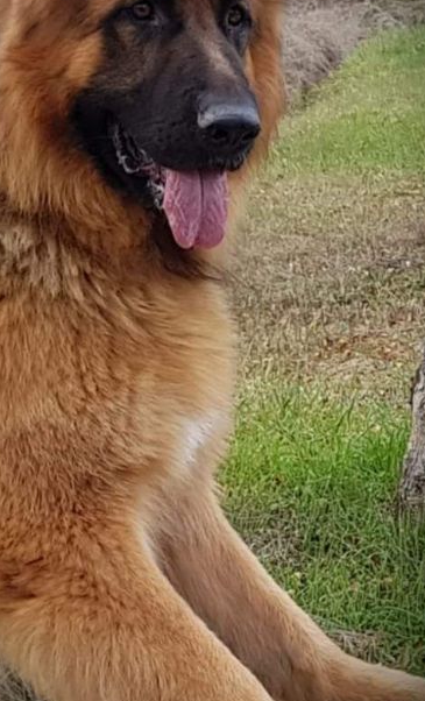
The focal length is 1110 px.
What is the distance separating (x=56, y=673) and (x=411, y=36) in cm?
154

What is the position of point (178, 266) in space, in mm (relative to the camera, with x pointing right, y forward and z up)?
(-75, 2473, 189)

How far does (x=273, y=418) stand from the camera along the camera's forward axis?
2.61 meters

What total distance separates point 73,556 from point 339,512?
667 mm

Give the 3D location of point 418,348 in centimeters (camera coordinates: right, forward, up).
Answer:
(47, 258, 0)

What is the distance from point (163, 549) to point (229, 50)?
1.06 meters

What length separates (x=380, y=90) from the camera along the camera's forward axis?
8.04ft

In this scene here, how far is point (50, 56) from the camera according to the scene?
87.8 inches

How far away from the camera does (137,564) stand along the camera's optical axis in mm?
2215

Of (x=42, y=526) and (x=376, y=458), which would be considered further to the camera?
(x=376, y=458)

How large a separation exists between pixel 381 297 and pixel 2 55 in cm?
99

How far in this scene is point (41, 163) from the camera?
2310mm

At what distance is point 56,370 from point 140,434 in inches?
8.4

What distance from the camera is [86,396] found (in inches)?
88.4

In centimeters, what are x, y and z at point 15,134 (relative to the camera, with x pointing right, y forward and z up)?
(-41, 228, 45)

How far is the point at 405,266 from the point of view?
2.54 meters

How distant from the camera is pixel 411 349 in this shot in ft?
8.45

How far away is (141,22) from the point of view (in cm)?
219

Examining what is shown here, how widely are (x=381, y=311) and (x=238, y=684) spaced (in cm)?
88
